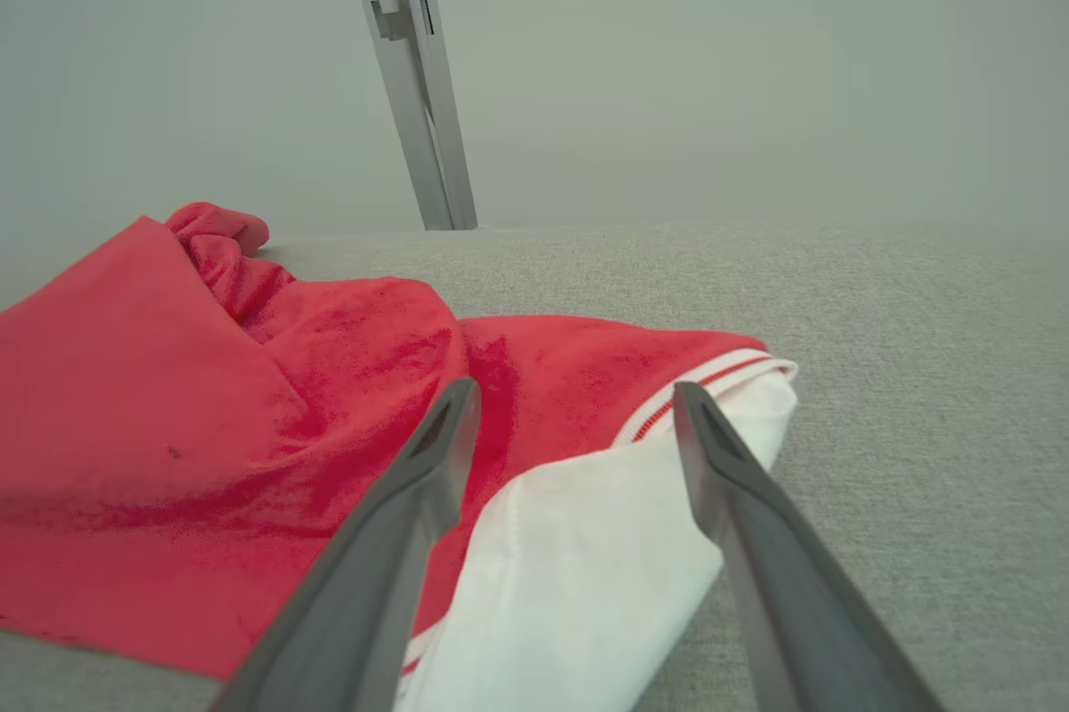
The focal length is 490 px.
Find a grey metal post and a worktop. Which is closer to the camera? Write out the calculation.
Grey metal post: pixel (425, 109), depth ≈ 58.3 cm
Worktop: pixel (914, 346), depth ≈ 22.1 cm
Depths: 22.1 < 58.3
Answer: worktop
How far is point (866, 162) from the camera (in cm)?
58.9
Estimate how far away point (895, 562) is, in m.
0.145
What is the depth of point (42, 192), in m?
0.661
